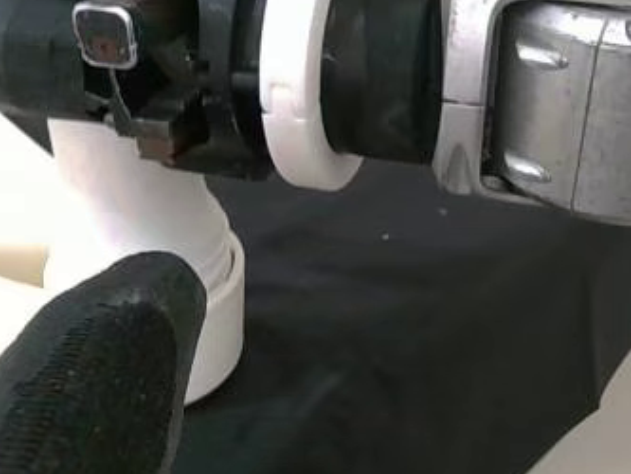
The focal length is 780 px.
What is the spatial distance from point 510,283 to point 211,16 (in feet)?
0.641

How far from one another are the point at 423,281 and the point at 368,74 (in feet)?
0.544

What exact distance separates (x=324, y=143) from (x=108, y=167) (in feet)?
0.213

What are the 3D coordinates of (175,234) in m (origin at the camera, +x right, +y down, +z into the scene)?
(-0.039, -0.001, 0.223)

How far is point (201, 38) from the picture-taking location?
0.159m

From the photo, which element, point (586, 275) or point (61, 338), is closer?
point (61, 338)

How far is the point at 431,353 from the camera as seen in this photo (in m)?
0.283

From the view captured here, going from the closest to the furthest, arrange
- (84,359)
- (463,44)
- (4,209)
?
(84,359) < (463,44) < (4,209)

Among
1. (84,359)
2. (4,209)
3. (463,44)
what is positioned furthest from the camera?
(4,209)

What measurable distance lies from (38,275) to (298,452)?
10.0 centimetres

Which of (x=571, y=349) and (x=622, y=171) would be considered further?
(x=571, y=349)

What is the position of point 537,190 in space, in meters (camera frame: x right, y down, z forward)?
(0.045, -0.009, 0.154)

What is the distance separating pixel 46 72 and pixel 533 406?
0.771 ft

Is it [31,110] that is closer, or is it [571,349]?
[31,110]

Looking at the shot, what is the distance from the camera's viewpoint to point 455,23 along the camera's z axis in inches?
5.59

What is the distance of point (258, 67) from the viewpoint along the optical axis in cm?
15.6

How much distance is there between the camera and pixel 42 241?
0.859ft

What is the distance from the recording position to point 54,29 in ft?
0.536

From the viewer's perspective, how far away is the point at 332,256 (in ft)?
1.046

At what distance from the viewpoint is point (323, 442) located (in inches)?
9.94

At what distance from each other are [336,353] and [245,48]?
14.3 cm

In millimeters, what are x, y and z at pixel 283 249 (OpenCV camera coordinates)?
(-13, 5, 323)

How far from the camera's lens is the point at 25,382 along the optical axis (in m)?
0.073
